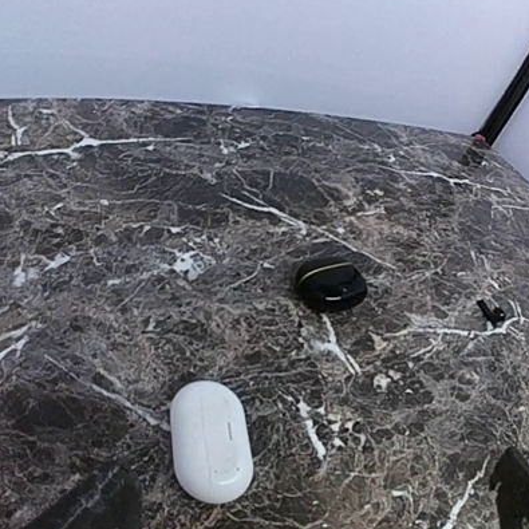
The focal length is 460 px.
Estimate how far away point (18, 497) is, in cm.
16.2
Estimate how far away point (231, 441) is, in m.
0.21
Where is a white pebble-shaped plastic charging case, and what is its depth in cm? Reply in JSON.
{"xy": [214, 469], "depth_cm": 19.6}
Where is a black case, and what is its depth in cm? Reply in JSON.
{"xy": [327, 283], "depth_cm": 33.0}
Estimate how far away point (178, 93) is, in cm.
51.7
